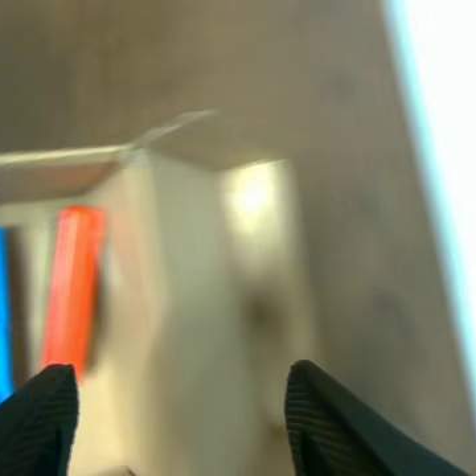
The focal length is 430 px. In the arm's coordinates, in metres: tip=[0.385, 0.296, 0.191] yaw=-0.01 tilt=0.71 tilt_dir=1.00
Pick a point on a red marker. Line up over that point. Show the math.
Red marker: at (69, 306)
Going straight down, the gripper lands at: (56, 338)
Error right in the picture ≈ 0.005 m
Error up in the picture ≈ 0.018 m
Picture right, in the arm's axes = (cos(yaw), sin(yaw)) = (cos(-0.01), sin(-0.01)) = (1.000, -0.010)
Picture up, in the arm's axes = (-sin(yaw), cos(yaw)) = (0.010, 1.000)
Move = error right × picture right + error up × picture up = 0.005 × (1.000, -0.010) + 0.018 × (0.010, 1.000) = (0.005, 0.018) m
Goal = tip + move = (0.385, 0.296) + (0.005, 0.018) = (0.390, 0.314) m
Length of the move = √(0.005² + 0.018²) = 0.019 m
Lined up before the move (within 0.02 m)? 0.019 < 0.02, so yes
